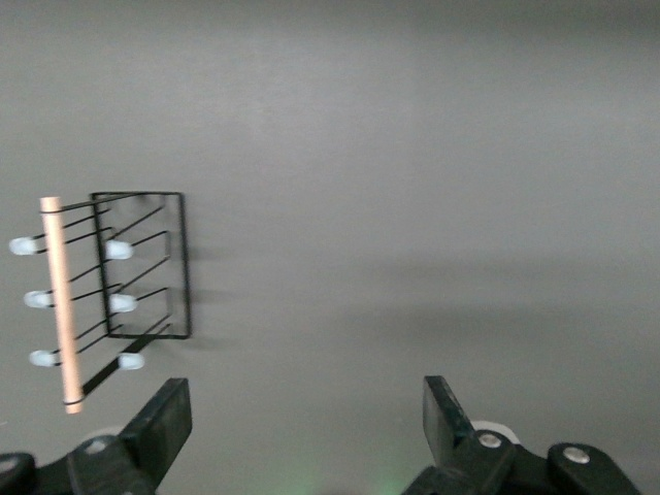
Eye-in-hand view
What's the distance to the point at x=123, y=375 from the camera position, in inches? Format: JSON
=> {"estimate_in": 25.3}
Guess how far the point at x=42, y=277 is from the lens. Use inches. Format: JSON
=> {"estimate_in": 24.1}
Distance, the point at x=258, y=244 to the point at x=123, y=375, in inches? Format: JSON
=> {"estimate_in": 12.6}
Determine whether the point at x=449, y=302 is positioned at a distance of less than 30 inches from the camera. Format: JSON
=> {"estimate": true}
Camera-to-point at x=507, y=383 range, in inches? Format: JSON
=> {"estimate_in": 24.1}
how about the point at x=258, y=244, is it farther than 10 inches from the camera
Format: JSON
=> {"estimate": true}
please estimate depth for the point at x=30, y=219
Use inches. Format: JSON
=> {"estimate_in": 23.3}
